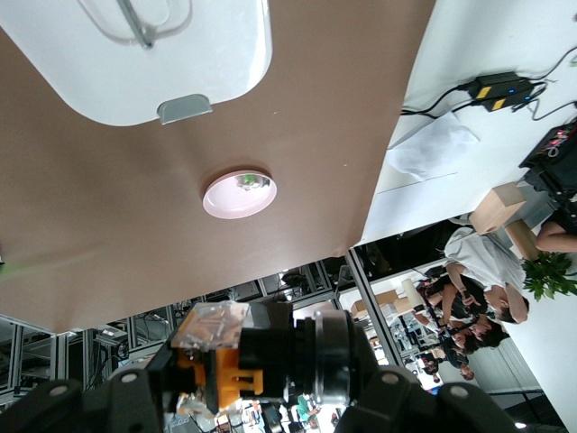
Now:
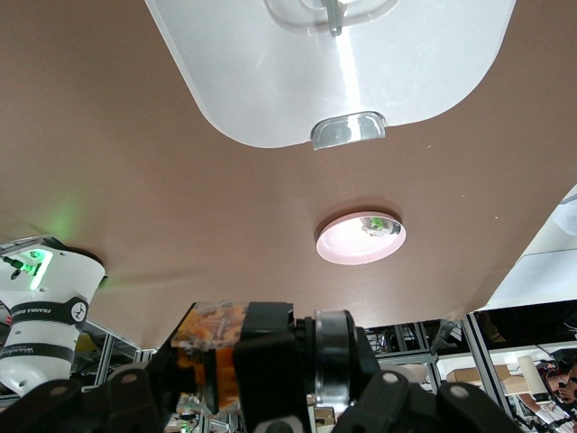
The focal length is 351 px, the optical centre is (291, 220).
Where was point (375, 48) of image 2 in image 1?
[184, 52]
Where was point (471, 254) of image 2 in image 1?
[335, 197]
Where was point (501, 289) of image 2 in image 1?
[369, 224]
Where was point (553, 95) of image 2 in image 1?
[354, 68]
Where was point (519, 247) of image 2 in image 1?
[370, 187]
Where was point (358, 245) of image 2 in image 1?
[240, 200]
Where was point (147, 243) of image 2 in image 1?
[42, 222]
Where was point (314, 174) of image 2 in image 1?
[186, 143]
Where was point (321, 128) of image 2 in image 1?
[163, 108]
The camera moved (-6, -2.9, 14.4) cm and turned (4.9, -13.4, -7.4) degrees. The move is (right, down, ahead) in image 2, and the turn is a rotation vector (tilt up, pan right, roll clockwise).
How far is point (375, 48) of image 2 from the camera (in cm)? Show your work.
In image 1: (184, 52)
Lens distortion: small
Without the rotation = (184, 52) rotated by (-4.9, 13.4, 7.4) degrees = (290, 86)
Disparity in x = 290 - 375 = -85 px
Pixels from centre = 290 - 291 = -1 px
Depth = (focal length * move right - pixels from centre * move ahead) / disparity = (351 * (-6) - (-1) * 14.4) / (-85) = (-2106 - (-14.4)) / (-85) = -2091.6 / (-85) = 24.6 cm
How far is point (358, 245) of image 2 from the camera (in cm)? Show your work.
In image 1: (240, 200)
Lens distortion: small
Without the rotation = (240, 200) rotated by (-4.9, 13.4, 7.4) degrees = (323, 229)
Disparity in x = 323 - 358 = -35 px
Pixels from centre = 323 - 291 = 32 px
Depth = (focal length * move right - pixels from centre * move ahead) / disparity = (351 * (-6) - 32 * 14.4) / (-35) = (-2106 - 460.8) / (-35) = -2566.8 / (-35) = 73.3 cm
